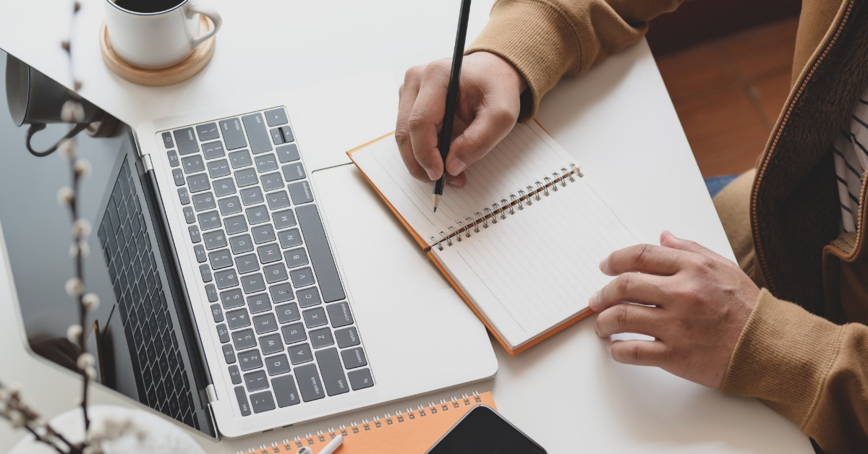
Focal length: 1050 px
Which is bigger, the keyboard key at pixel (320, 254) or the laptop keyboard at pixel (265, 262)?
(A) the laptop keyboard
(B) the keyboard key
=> (A) the laptop keyboard
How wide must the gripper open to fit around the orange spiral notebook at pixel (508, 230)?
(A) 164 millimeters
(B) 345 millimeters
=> (A) 164 millimeters
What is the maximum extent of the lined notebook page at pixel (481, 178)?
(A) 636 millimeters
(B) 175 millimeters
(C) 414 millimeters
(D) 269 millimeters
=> (B) 175 millimeters
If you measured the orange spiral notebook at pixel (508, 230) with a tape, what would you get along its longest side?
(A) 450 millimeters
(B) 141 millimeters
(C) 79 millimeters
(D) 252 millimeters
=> (D) 252 millimeters
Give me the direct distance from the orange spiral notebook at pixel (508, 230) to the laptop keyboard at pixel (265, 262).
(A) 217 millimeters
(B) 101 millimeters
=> (A) 217 millimeters
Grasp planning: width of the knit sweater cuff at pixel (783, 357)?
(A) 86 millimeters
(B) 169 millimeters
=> (A) 86 millimeters
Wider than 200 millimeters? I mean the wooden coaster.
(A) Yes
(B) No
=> (B) No
